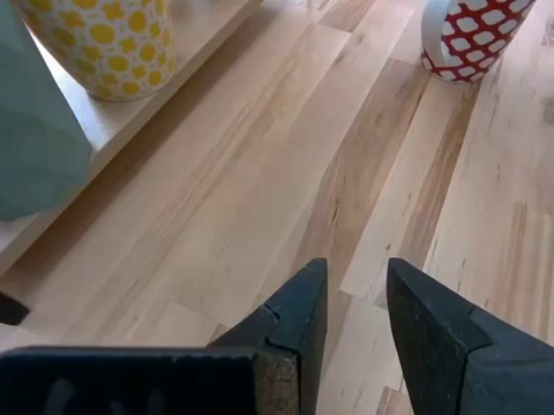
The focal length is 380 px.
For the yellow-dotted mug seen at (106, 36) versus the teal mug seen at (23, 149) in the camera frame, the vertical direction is up.
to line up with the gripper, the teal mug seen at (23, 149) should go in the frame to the right.
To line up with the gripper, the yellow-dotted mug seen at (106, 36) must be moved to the right in this image.
